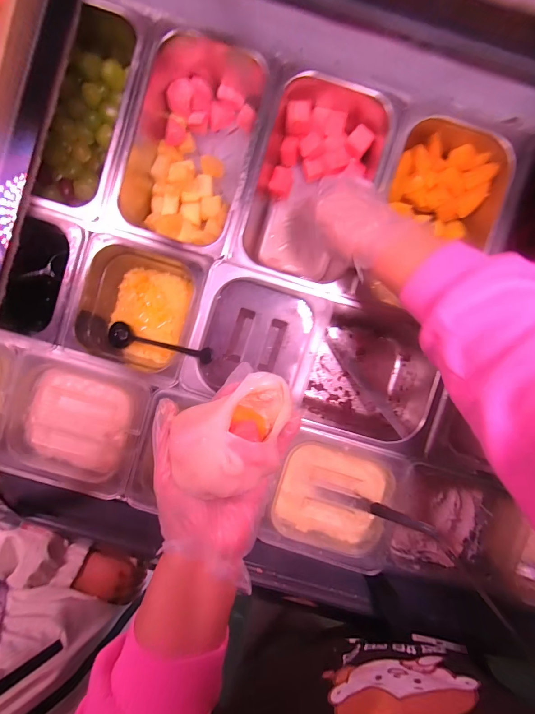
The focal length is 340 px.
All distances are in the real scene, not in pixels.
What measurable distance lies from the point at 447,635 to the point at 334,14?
2.555 feet

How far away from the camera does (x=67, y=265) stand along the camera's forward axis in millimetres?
433

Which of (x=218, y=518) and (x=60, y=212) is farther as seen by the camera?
(x=60, y=212)

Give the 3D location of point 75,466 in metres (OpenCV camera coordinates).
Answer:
(-0.261, 0.149, 0.464)

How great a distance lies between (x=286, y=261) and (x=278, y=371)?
0.616 feet

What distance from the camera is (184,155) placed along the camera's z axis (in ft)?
1.632

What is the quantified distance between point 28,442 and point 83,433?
0.229 feet

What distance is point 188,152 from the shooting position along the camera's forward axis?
498 mm

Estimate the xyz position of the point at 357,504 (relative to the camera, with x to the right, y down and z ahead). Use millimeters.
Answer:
(120, 195, 451)

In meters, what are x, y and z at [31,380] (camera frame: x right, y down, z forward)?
(-0.310, 0.031, 0.448)

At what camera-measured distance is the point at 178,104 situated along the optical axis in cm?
46.7

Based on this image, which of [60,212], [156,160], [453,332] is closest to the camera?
[453,332]

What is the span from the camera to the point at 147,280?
0.519 m

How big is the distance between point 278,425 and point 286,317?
0.187 meters

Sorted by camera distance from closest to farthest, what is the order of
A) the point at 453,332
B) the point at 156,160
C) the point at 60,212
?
the point at 453,332
the point at 60,212
the point at 156,160

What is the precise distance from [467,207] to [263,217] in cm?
29.1

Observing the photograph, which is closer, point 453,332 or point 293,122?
point 453,332

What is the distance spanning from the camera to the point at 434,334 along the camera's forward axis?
0.277 metres

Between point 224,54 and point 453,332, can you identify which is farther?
point 224,54

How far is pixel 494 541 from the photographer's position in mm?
485

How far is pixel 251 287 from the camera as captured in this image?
0.438m

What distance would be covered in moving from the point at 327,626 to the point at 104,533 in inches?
14.60

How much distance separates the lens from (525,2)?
12.10 inches
